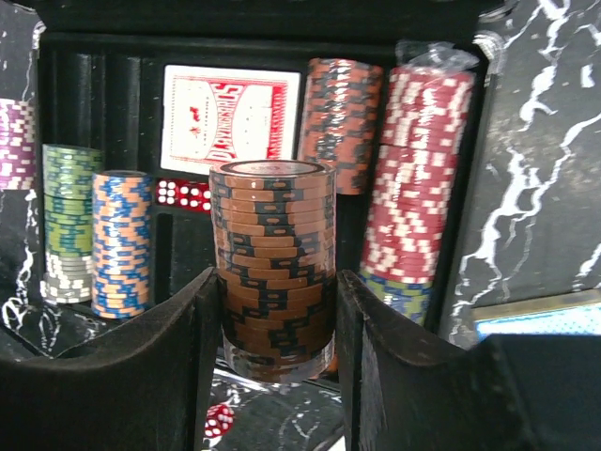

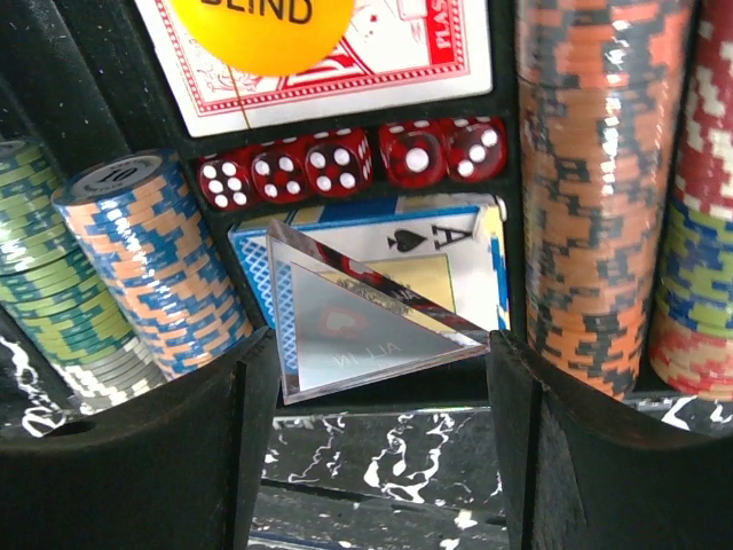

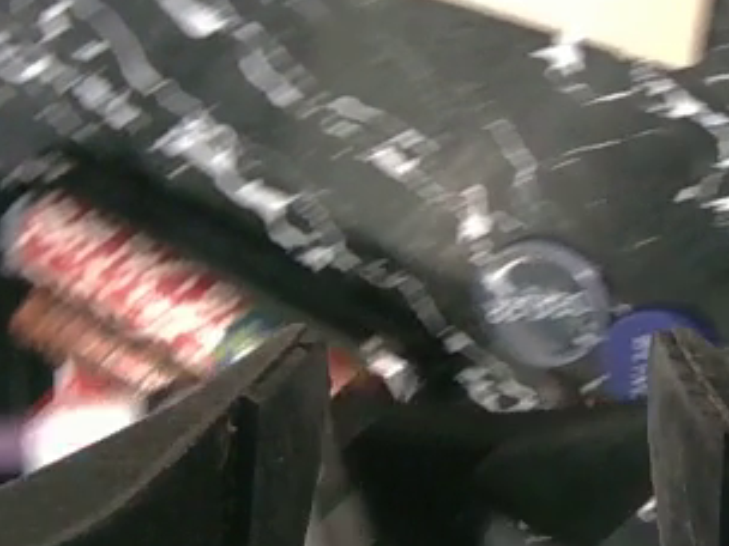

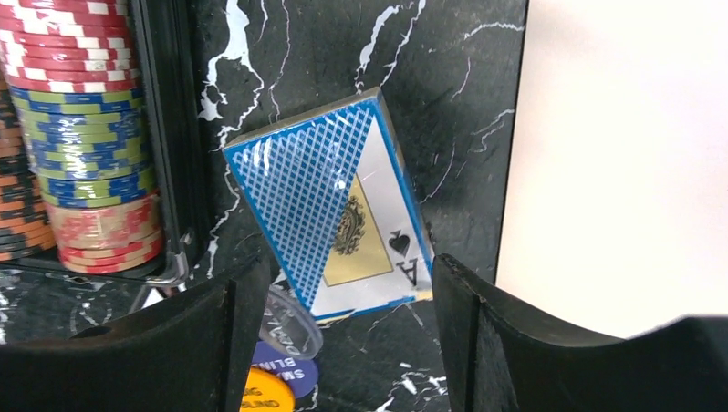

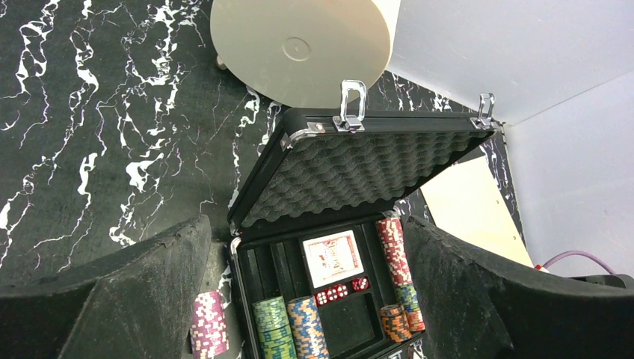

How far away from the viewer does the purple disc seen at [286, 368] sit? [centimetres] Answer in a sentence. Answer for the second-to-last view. It's roughly 22.6cm from the lens.
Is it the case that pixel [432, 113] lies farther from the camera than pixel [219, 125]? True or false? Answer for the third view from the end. false
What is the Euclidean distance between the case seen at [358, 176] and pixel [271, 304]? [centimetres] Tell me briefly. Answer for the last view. About 18.7cm.
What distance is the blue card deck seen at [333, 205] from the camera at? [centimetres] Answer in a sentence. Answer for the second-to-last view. I'd estimate 16.0cm.
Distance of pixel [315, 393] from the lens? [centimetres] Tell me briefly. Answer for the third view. Roughly 14.4cm.
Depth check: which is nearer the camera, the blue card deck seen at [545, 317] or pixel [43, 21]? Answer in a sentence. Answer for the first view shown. The blue card deck seen at [545, 317] sits closer.
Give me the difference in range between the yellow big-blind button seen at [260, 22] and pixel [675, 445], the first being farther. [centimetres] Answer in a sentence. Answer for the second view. The yellow big-blind button seen at [260, 22] sits 8.5cm further back.
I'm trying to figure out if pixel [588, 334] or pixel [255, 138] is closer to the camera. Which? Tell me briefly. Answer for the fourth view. Pixel [588, 334], it seems.
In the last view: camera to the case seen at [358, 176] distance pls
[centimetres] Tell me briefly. Roughly 40.5cm.
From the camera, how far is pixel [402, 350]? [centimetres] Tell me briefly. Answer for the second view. Approximately 14.9cm.
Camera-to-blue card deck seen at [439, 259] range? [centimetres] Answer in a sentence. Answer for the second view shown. It's 16.4cm away.
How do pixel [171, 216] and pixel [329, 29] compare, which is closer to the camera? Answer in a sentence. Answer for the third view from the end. Pixel [329, 29] is the nearer one.
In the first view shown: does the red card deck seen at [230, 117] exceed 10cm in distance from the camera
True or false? true
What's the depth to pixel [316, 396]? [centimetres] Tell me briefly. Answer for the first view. Somewhere near 28.9cm.
